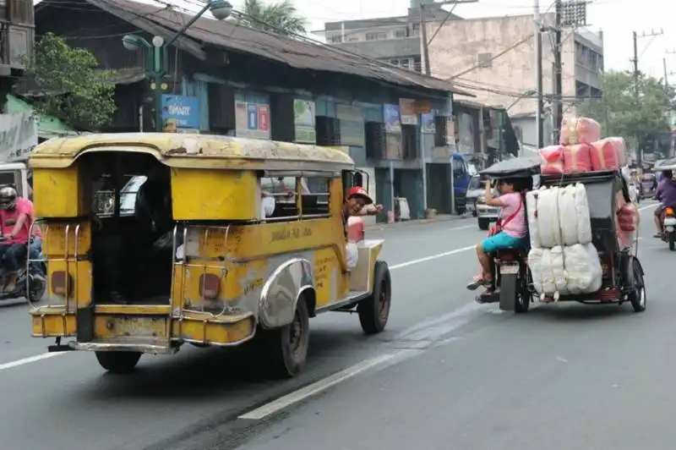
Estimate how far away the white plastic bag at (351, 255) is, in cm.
1014.8
